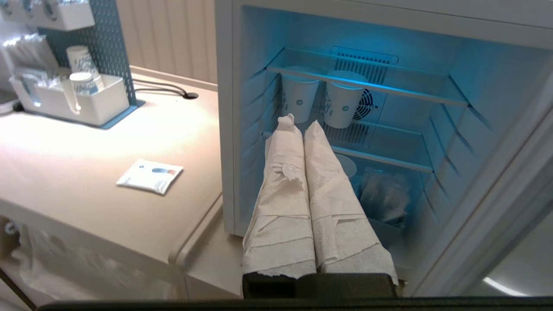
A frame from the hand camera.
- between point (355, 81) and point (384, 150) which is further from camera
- Point (384, 150).
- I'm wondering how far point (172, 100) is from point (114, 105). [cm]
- Approx. 19.9 cm.
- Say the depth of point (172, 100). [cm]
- Approx. 101.2 cm.
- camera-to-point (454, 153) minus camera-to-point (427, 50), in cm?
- Approx. -7.7 cm.
